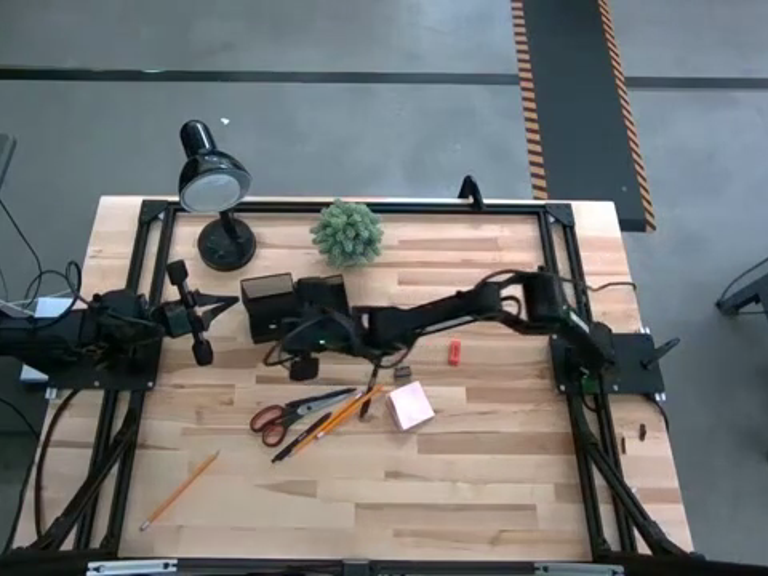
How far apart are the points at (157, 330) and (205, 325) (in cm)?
7.8
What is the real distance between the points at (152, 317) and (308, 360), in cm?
27.8
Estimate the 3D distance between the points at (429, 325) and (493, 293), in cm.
10.7
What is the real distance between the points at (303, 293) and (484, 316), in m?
0.33
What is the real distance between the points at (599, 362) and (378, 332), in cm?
40.6
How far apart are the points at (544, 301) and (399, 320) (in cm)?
21.7
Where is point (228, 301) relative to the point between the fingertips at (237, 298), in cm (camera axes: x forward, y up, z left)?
-0.7, -0.6, 1.6
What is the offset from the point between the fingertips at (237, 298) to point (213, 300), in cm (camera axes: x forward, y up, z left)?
-2.2, -0.2, 3.7
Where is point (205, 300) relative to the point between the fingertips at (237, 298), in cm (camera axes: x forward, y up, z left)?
-2.9, -0.2, 4.9
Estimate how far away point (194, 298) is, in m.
0.88
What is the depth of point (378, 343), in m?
0.81
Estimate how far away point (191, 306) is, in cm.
88.8
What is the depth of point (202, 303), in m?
0.88
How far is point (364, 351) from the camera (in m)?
0.81
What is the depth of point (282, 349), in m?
0.86
